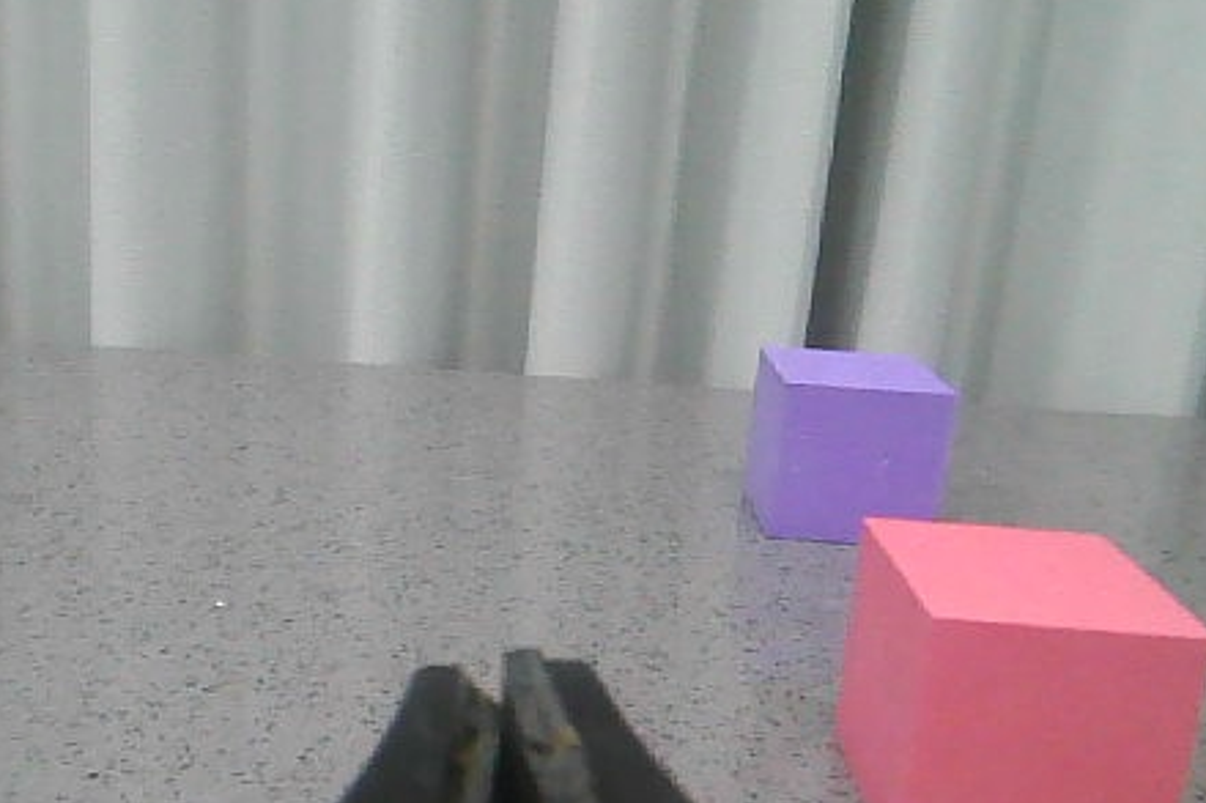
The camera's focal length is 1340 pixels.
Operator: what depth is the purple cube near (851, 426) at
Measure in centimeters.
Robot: 47.7 centimeters.
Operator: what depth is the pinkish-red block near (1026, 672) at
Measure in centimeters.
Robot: 28.4 centimeters.
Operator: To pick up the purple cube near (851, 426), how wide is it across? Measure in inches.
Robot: 2.8 inches.
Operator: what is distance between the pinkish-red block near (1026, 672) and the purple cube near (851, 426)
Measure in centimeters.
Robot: 20.1 centimeters.
